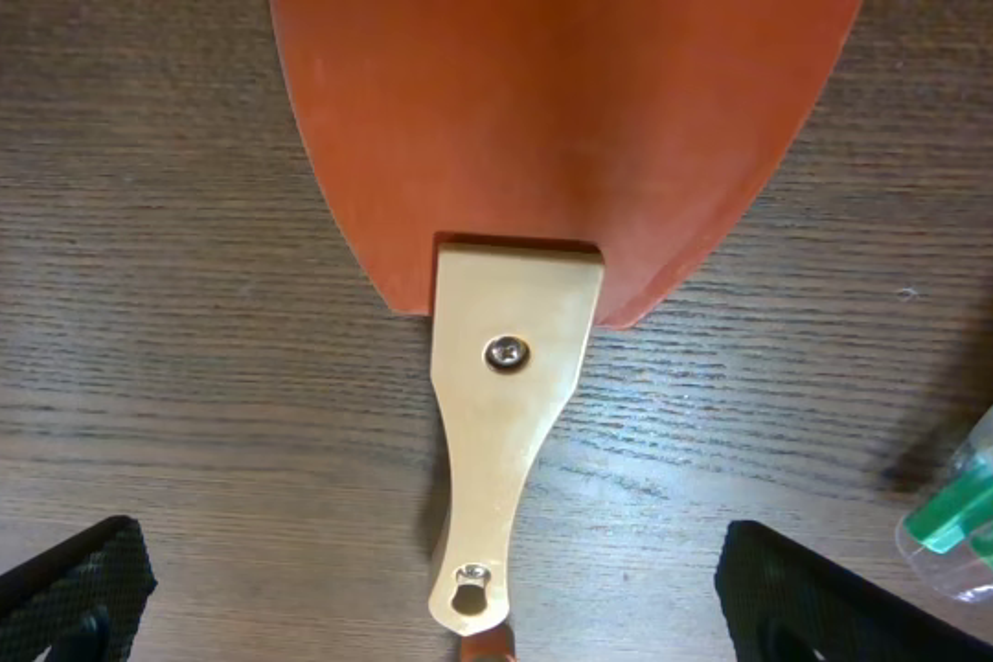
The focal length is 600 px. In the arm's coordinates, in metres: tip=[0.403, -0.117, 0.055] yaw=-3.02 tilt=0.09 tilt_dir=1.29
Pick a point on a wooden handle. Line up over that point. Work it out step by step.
Wooden handle: pixel (515, 293)
Going straight down, the gripper lands at: (434, 378)
Offset right in the image ≈ 0.016 m
Offset up in the image ≈ 0.022 m
Image right, in the arm's axes = (cos(yaw), sin(yaw)) = (cos(-3.02), sin(-3.02)) = (-0.993, -0.121)
Image up, in the arm's axes = (-sin(yaw), cos(yaw)) = (0.121, -0.993)
Move = offset right · image right + offset up · image up = 0.016 · (-0.993, -0.121) + 0.022 · (0.121, -0.993) = (-0.013, -0.024) m
Goal = tip + move = (0.403, -0.117) + (-0.013, -0.024) = (0.390, -0.141) m
Length of the move = √((-0.013)² + (-0.024)²) = 0.027 m
Lined up to begin with (within 0.02 m)? 0.027 ≥ 0.02, so no
